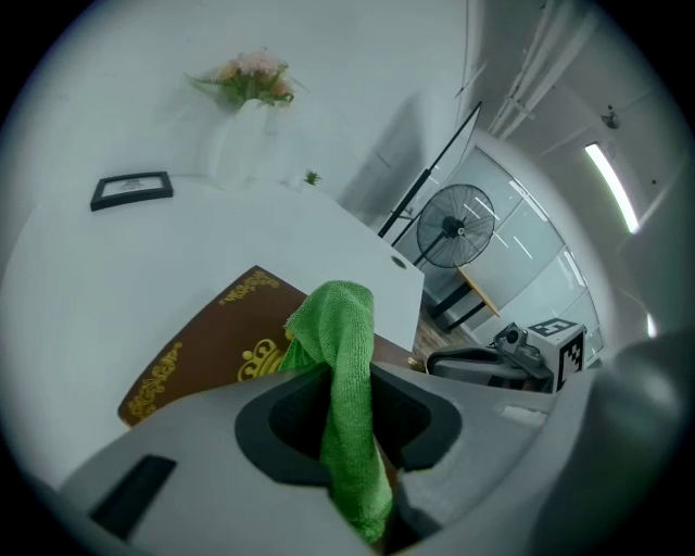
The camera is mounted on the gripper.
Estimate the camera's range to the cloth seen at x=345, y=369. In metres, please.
Approximately 0.083 m.

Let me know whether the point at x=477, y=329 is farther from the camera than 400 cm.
No.

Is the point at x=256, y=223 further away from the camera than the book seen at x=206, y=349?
Yes.

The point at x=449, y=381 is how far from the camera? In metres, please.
Approximately 0.061 m.

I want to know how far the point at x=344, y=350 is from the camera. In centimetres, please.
Approximately 9.1 cm.

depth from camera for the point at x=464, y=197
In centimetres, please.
Approximately 115.5 cm.

